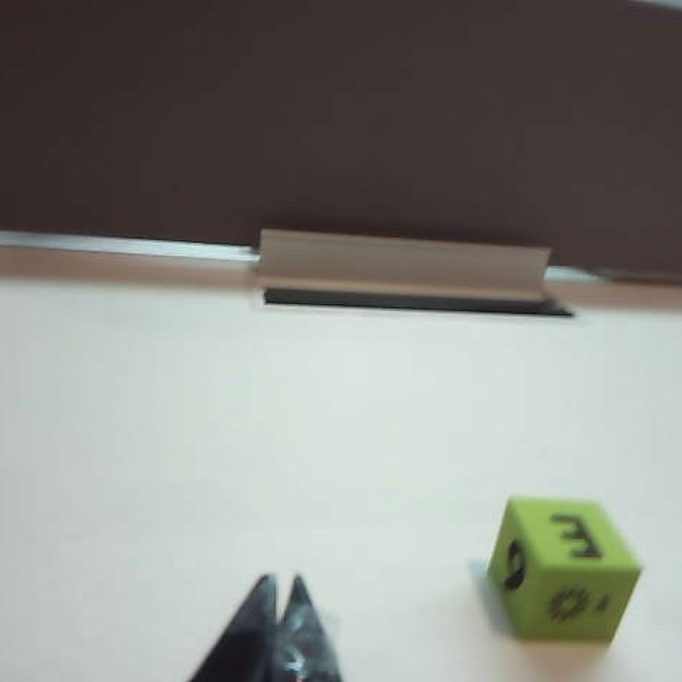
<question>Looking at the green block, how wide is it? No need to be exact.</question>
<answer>About 75 millimeters</answer>
